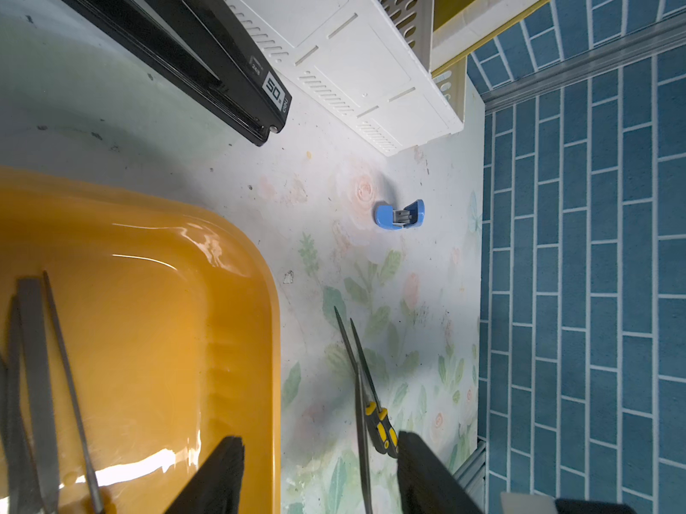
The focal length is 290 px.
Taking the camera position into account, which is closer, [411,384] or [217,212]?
[217,212]

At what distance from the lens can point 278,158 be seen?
0.239 meters

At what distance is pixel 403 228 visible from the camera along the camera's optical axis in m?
0.403

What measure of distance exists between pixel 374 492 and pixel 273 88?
398 mm

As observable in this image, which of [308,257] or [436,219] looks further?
[436,219]

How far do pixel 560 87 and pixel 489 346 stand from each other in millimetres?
540

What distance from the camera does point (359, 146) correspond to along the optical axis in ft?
1.070

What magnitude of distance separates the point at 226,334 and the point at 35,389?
89 millimetres

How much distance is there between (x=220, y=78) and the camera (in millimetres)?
176

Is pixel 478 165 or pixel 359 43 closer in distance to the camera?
pixel 359 43

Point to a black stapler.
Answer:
(206, 67)

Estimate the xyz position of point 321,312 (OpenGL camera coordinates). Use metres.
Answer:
(-0.022, -0.051, -0.274)

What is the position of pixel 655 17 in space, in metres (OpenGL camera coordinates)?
(0.517, 0.374, -0.555)

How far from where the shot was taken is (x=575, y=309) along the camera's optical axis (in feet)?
1.984

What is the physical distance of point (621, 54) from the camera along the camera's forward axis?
0.591 metres

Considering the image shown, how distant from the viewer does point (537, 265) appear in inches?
25.75

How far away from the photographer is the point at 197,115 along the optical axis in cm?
18.8

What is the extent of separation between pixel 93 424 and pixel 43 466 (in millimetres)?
23
